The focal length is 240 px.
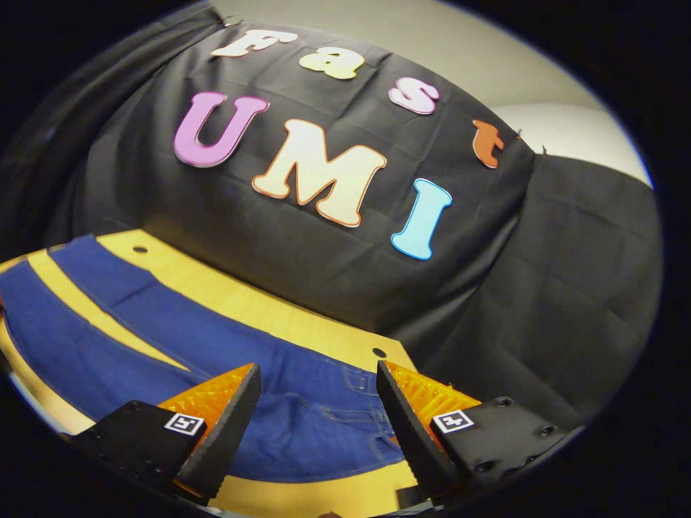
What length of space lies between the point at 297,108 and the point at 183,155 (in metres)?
0.391

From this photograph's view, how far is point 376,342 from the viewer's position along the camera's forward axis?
29.60 inches

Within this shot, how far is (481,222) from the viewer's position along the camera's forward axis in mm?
795

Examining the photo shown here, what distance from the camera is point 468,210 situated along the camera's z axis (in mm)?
778

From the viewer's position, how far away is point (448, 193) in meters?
0.744

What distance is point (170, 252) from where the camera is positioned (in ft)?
1.941

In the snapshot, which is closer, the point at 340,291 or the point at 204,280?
the point at 204,280

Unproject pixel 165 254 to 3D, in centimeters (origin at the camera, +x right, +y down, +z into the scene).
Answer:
(-56.4, -2.1, 56.5)

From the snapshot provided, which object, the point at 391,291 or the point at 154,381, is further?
the point at 391,291

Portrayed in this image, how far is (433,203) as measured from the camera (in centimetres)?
73.5

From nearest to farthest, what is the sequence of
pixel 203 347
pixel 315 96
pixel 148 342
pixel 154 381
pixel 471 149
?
pixel 154 381
pixel 148 342
pixel 203 347
pixel 315 96
pixel 471 149

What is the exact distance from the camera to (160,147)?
47.1 centimetres

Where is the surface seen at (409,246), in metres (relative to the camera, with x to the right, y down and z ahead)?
(0.213, -0.048, 0.745)

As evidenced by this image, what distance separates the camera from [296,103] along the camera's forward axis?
557mm

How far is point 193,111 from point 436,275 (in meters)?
1.073

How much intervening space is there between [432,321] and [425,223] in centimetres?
45.5

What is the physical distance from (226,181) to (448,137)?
80.5 centimetres

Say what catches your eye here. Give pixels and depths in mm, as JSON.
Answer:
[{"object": "jeans", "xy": [162, 338], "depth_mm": 281}]
